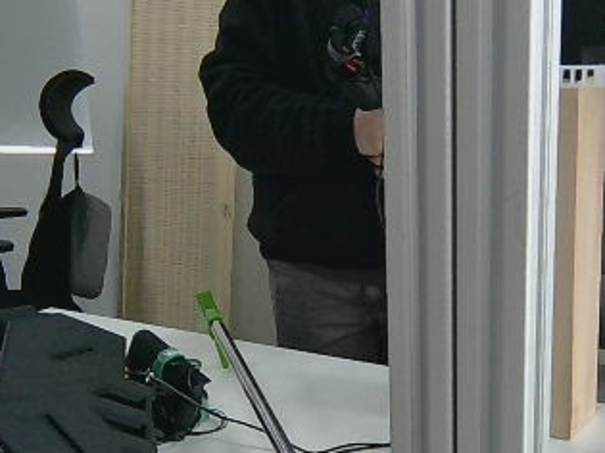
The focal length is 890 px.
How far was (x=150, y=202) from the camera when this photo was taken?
111.15 inches

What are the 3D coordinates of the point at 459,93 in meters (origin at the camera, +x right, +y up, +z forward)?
(0.058, 0.049, 0.332)

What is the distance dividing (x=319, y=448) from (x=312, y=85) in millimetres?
579

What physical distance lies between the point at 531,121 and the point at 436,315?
0.085 metres

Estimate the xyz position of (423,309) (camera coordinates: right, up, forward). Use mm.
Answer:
(50, -34, 361)

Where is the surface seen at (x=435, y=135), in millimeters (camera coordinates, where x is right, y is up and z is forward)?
(50, 35, 340)

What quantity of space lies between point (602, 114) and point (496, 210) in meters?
0.693

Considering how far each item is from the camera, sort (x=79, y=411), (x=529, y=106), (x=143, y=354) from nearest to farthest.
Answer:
1. (x=529, y=106)
2. (x=79, y=411)
3. (x=143, y=354)

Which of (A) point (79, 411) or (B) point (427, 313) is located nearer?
(B) point (427, 313)

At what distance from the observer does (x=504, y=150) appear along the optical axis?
0.329 metres

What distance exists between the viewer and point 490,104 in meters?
0.331

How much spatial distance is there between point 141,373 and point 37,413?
231 mm

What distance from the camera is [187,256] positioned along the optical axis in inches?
108.56

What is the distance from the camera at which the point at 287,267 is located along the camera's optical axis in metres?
1.452

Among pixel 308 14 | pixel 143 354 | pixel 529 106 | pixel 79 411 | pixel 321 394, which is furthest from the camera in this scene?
pixel 308 14

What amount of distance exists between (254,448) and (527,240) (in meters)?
0.733

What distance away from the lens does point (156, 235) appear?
2.819 meters

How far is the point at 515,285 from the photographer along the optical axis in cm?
33.3

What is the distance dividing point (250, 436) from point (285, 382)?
0.583 ft

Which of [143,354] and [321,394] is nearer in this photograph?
[143,354]

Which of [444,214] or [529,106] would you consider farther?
[444,214]

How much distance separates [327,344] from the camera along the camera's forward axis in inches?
57.35

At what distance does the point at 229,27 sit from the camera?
4.515 feet
